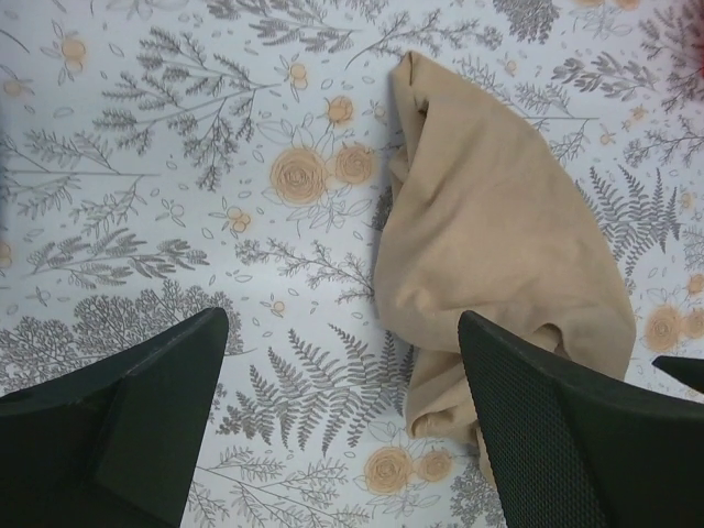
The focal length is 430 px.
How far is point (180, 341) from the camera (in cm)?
11.1
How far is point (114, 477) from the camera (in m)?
0.08
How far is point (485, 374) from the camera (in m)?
0.12
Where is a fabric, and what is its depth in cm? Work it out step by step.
Location: (492, 233)
Opposite edges: (375, 285), (599, 230)
Apparent size = sqrt((599 - 375)**2 + (285 - 230)**2) = 231 px
True size ~ 16.6 cm
Distance = focal length * true size / apparent size = 430 * 16.6 / 231 = 30.9 cm
